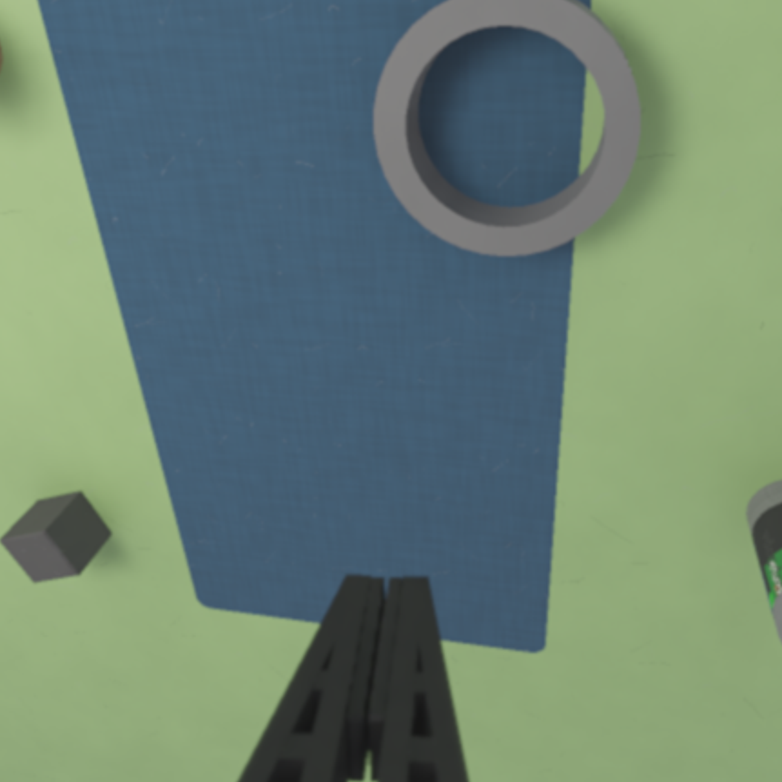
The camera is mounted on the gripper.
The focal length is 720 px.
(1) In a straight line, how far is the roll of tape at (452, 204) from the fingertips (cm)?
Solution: 20.5 cm from the fingertips.
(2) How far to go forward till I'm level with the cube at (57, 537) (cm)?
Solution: The cube at (57, 537) is 26.5 cm ahead.
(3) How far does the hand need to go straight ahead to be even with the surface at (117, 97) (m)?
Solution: Approximately 0.234 m.
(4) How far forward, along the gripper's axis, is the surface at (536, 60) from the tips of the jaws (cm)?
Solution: 20.3 cm ahead.
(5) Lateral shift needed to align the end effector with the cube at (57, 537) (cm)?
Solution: Best guess: 22.4 cm to the left.
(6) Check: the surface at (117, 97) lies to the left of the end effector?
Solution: Yes.
